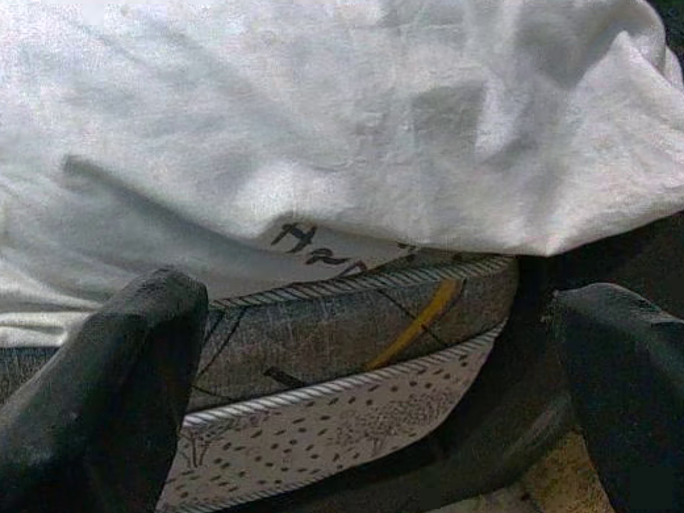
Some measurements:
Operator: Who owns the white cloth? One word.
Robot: Unknown
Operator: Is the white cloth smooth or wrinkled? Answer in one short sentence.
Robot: The white cloth is wrinkled.
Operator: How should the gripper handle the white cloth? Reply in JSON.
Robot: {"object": "white cloth", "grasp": "pinch the loose lower edge", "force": "gentle", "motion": "lift slowly to avoid snagging"}
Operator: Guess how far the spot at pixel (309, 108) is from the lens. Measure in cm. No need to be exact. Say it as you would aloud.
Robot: Twenty centimetres
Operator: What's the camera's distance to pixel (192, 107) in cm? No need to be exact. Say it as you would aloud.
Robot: Nineteen centimetres
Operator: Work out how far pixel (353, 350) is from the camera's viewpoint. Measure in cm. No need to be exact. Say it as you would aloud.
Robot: Thirty-one centimetres
